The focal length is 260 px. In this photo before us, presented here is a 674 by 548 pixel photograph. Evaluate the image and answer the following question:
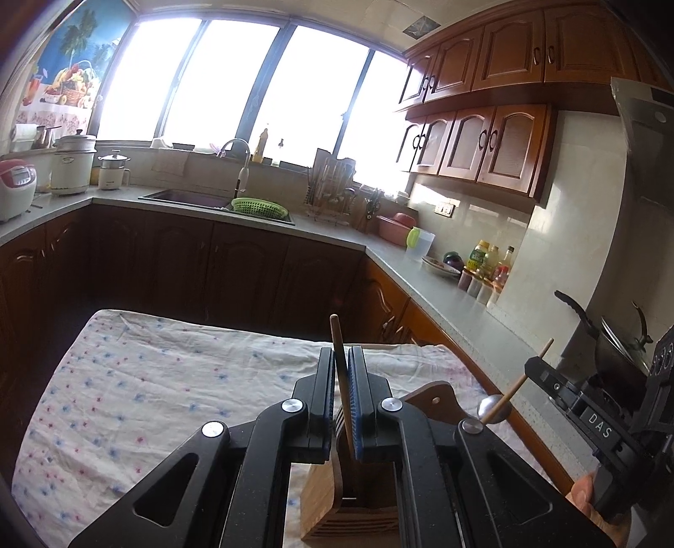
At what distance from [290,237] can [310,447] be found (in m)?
1.077

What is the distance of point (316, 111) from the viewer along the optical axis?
132.4cm

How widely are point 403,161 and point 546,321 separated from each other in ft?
4.435

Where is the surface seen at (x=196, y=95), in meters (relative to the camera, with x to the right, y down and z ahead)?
(-0.833, -1.112, 1.028)

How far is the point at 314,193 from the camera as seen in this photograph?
4.593ft

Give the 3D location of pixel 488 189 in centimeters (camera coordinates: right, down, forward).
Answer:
(69.7, -46.4, 103.4)

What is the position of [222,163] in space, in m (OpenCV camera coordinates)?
(-0.619, -0.654, 1.168)

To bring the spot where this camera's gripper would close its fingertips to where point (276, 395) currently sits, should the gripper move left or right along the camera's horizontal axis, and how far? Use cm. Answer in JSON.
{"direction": "left", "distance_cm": 9.3}

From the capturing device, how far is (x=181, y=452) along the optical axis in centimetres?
5.2

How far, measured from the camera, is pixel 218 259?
104.3 centimetres

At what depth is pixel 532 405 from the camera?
1.308 ft

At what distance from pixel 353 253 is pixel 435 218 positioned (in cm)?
69.6

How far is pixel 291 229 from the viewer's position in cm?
108.0

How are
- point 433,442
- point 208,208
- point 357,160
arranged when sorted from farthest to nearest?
point 357,160, point 208,208, point 433,442

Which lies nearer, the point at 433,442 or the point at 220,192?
the point at 433,442

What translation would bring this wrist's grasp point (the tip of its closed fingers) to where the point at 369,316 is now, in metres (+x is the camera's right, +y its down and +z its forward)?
(0.124, 0.088, 0.992)

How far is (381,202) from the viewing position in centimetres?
168.8

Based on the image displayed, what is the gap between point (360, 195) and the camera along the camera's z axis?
5.153 ft

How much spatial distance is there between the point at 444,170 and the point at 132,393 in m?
1.503

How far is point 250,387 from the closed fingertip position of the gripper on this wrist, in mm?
281

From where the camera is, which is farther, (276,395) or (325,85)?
(325,85)

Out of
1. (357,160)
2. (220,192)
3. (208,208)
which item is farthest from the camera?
(357,160)

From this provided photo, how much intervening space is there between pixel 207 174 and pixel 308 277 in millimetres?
783

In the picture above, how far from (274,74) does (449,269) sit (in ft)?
4.858

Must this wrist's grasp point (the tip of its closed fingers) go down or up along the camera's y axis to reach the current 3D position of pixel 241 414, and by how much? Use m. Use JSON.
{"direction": "down", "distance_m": 0.133}

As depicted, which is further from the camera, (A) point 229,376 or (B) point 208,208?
(B) point 208,208

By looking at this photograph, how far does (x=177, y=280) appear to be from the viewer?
40.10 inches
